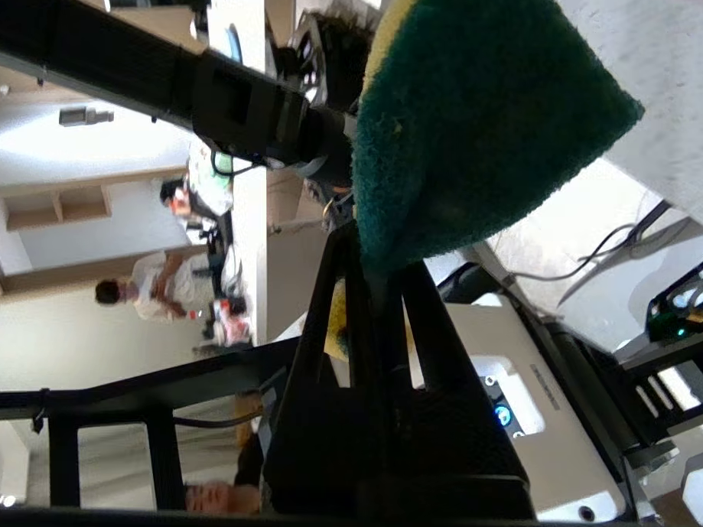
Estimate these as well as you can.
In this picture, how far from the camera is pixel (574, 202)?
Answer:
118.5 centimetres
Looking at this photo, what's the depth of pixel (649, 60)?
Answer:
26.3 centimetres
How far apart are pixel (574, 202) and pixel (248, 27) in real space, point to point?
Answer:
88.1 centimetres
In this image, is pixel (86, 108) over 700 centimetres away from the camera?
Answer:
no
